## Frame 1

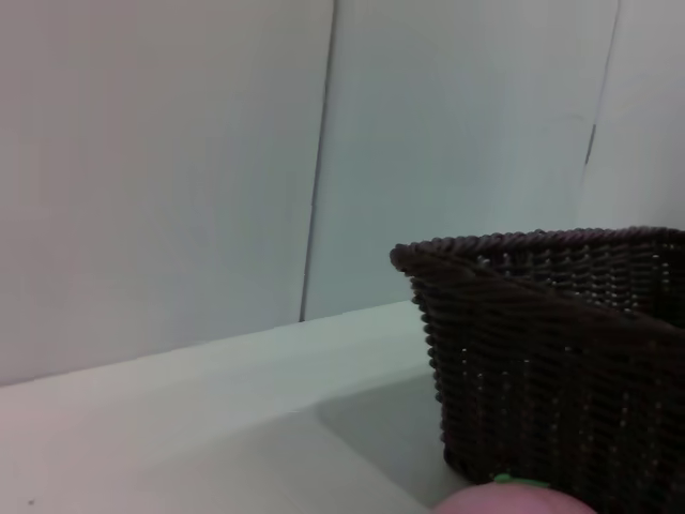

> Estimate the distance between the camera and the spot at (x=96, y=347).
about 48.0 centimeters
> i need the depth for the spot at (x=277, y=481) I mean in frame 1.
about 39.1 centimeters
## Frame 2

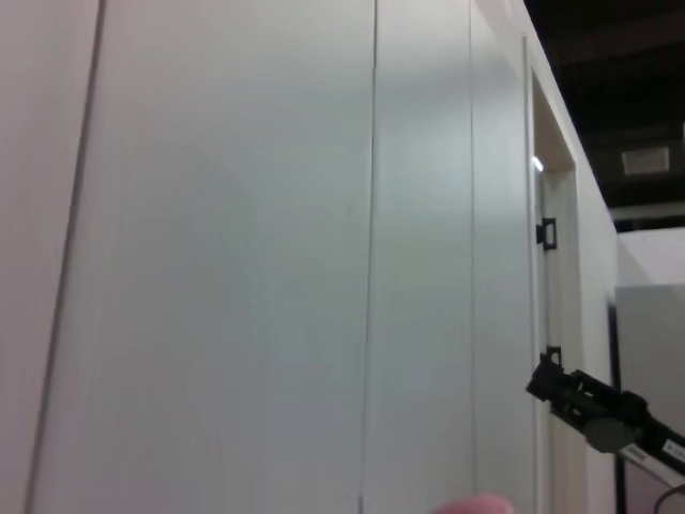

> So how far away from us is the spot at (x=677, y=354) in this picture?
about 169.8 centimeters
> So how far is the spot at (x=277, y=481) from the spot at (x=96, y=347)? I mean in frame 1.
about 18.0 centimeters
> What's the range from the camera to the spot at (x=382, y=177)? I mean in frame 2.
about 61.0 centimeters
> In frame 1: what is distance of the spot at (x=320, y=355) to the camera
about 55.5 centimeters
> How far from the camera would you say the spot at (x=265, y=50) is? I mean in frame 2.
about 45.5 centimeters
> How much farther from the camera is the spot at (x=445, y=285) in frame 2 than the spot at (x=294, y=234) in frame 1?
18.9 centimeters
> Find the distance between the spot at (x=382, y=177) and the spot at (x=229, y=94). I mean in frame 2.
about 22.8 centimeters
